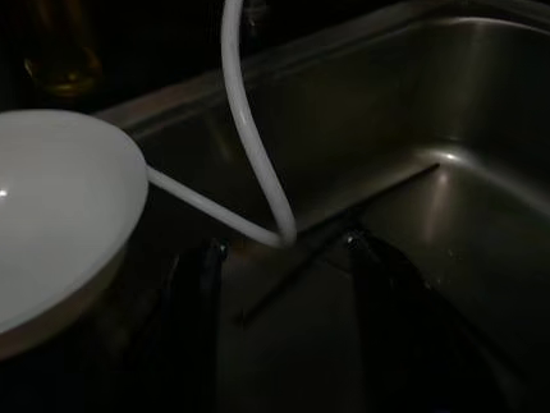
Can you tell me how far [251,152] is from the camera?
0.946ft

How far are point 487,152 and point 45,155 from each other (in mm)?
464

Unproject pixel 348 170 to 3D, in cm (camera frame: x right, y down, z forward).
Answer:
(7.5, -3.8, 55.1)

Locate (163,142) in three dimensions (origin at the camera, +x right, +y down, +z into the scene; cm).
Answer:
(-8.1, -4.6, 37.4)

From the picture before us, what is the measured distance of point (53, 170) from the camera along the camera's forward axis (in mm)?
274

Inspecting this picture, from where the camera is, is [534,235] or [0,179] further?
[534,235]

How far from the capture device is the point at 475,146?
58.6 cm

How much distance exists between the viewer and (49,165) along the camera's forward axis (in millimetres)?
274

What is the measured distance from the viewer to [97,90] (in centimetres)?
41.6

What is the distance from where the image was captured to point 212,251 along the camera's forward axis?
10.0cm

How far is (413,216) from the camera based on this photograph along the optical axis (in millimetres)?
550

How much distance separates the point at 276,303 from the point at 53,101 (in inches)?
10.13

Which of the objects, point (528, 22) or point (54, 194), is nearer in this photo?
point (54, 194)

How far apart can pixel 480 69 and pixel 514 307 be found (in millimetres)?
233

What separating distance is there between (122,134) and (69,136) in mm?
37

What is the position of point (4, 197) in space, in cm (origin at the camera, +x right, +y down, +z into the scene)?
(-14.7, -0.5, 28.0)

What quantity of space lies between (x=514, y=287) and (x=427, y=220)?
101 mm

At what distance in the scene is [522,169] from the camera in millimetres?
559

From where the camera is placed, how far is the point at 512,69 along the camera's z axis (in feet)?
1.70

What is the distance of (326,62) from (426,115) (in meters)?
0.18

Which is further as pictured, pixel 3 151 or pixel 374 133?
pixel 374 133
